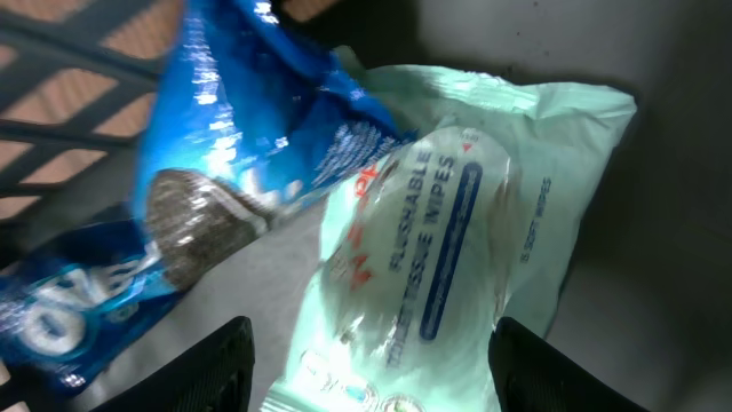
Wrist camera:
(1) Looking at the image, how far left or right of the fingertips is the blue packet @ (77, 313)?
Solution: Left 3.9 inches
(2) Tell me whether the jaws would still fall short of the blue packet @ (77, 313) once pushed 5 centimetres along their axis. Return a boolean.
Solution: False
